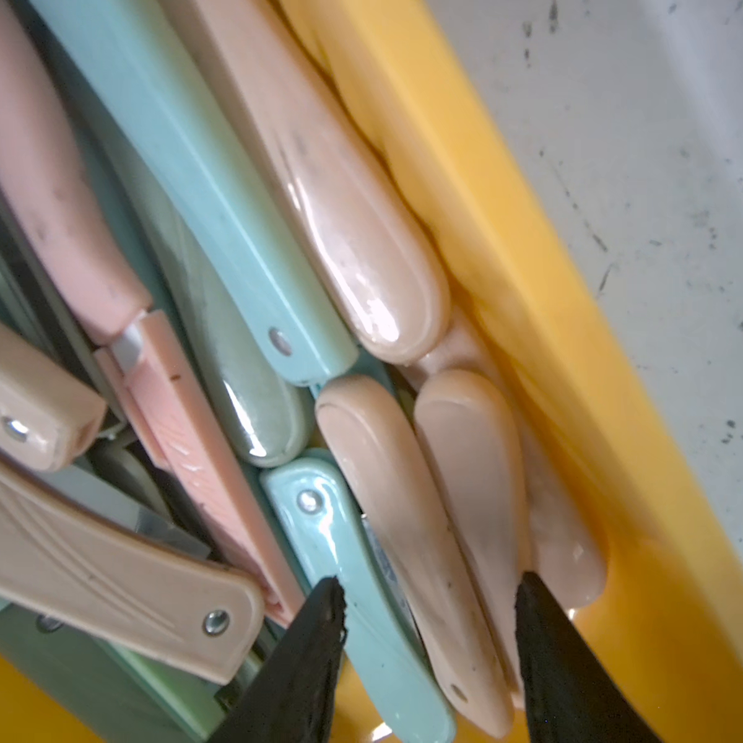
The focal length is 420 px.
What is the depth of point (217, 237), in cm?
7.7
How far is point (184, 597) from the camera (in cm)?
9.5
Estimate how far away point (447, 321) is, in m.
0.086
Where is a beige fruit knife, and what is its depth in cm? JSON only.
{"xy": [369, 434], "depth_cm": 9.1}
